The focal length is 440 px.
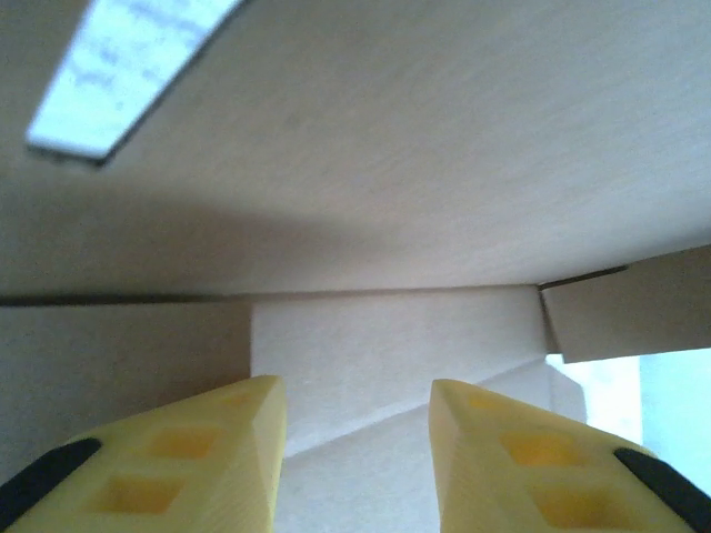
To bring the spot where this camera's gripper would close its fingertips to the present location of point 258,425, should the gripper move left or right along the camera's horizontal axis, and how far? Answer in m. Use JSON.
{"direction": "left", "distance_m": 0.017}

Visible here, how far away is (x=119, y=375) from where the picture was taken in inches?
3.37

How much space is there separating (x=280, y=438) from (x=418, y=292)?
8.6 cm

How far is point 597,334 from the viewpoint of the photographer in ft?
0.738

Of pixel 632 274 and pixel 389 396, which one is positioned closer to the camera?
pixel 389 396

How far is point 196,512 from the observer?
0.166 ft

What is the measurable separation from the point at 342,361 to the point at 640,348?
0.159 m

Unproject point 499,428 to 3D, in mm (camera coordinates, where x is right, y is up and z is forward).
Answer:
(24, -26, 70)

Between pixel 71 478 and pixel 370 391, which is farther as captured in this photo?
pixel 370 391

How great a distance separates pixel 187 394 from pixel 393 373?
0.078 m

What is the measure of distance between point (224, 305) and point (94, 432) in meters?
0.041

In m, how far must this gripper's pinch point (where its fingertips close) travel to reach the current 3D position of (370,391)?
0.051

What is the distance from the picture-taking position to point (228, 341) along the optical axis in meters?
0.103

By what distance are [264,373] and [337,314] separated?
31mm

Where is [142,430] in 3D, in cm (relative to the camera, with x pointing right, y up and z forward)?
(-3.3, -2.6, 6.8)

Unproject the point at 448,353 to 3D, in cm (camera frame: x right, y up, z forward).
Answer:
(3.9, -3.7, 18.1)

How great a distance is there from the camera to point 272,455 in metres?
0.086

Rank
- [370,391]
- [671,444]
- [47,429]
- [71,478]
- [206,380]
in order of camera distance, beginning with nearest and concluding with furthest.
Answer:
[71,478] < [47,429] < [206,380] < [370,391] < [671,444]

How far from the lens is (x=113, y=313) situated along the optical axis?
8.5 centimetres

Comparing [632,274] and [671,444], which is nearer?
[632,274]

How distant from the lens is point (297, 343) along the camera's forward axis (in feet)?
0.396

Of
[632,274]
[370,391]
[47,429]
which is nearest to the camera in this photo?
[47,429]

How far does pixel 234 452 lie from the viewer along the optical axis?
0.207ft

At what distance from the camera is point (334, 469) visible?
13.2 centimetres

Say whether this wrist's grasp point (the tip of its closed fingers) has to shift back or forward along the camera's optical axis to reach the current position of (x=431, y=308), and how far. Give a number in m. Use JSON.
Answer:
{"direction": "forward", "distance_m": 0.078}

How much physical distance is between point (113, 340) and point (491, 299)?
174 mm

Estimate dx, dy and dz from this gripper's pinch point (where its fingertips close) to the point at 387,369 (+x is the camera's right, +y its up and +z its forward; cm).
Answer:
(1.1, -0.7, 5.6)
